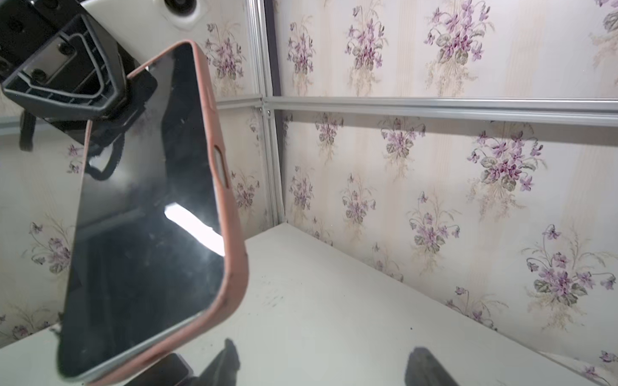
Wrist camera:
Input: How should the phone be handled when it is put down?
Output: Lower it gently, protecting the screen.
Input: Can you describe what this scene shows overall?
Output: A black gripper holds up a smartphone in a pink case above a white surface. The walls behind it are covered in cream wallpaper with purple flowers, and metal rails run along them. The dark phone screen reflects a bright light.
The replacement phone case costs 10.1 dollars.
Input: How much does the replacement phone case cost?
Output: The replacement phone case costs 10.1 dollars.
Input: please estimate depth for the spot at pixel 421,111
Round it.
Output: Roughly 0.53 metres.
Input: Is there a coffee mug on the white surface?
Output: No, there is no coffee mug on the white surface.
